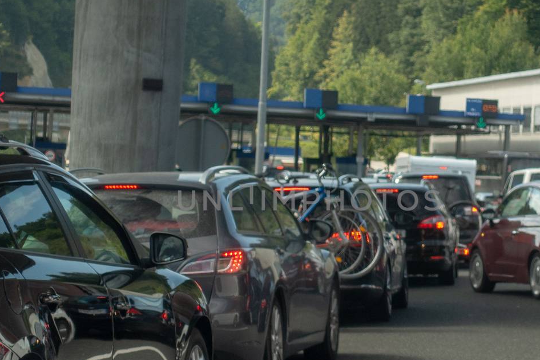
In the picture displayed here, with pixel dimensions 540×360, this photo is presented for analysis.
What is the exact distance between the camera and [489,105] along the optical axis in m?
61.0

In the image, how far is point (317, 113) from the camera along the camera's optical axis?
5870 cm

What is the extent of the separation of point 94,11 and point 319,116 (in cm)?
4022

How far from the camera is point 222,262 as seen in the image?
28.9 feet

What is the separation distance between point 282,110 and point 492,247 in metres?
39.9

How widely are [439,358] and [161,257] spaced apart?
5.36 metres

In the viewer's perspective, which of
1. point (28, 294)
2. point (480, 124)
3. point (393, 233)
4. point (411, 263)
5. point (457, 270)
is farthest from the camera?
point (480, 124)

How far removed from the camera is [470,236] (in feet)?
87.0

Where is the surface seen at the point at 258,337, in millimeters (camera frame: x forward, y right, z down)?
(8876, -73, 1026)

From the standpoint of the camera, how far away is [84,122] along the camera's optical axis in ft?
61.9

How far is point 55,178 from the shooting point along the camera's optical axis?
5942 mm

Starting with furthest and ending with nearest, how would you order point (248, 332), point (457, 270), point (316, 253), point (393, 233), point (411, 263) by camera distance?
1. point (457, 270)
2. point (411, 263)
3. point (393, 233)
4. point (316, 253)
5. point (248, 332)

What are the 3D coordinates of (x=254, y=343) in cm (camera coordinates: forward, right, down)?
(883, -10, 106)

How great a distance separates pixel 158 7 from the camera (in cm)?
1817

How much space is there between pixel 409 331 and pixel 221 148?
6.99 m

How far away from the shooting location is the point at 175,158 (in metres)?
19.8

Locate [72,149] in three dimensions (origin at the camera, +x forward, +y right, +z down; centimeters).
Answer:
(1926, -277, -43)

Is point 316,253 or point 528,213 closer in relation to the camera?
point 316,253

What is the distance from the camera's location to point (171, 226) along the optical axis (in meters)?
9.05

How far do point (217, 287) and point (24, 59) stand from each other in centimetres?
6380

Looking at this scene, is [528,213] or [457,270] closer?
[528,213]

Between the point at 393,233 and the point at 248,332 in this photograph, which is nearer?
the point at 248,332

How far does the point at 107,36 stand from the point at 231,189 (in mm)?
9326
